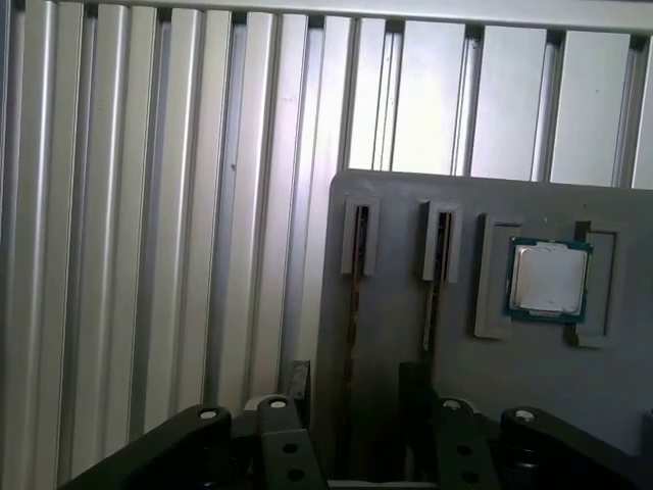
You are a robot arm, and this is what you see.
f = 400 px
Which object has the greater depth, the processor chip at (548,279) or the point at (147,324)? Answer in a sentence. Between the processor chip at (548,279) and the point at (147,324), the object deeper in the scene is the point at (147,324).
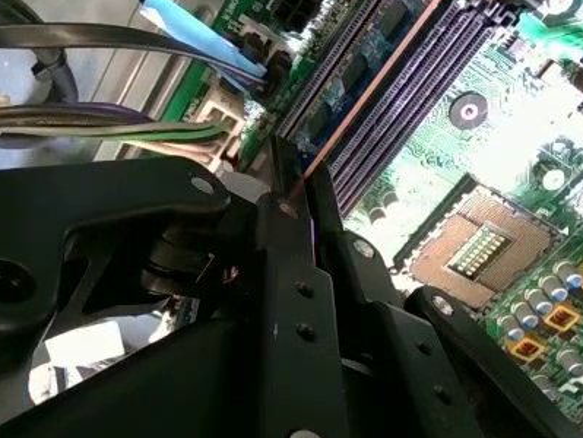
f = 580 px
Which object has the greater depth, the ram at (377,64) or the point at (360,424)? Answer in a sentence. Between the ram at (377,64) and the point at (360,424), the object deeper in the scene is the ram at (377,64).
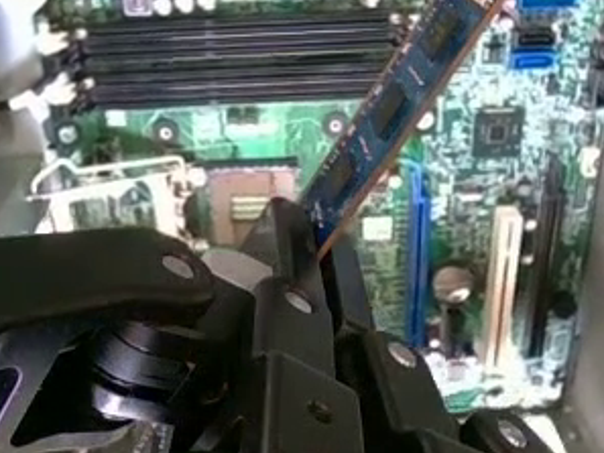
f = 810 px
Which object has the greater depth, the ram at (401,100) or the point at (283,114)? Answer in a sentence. Between the ram at (401,100) and the point at (283,114), the object deeper in the scene is the point at (283,114).
